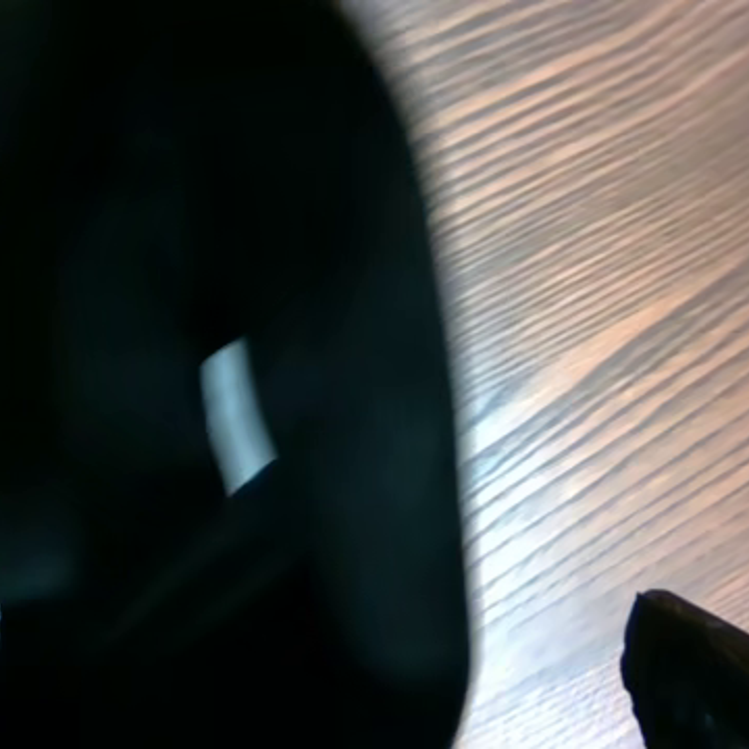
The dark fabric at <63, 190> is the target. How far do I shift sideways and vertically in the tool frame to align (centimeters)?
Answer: left: 5.5 and up: 4.3
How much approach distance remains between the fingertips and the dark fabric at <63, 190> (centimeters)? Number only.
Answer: 8.5
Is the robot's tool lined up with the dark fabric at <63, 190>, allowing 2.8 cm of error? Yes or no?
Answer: no
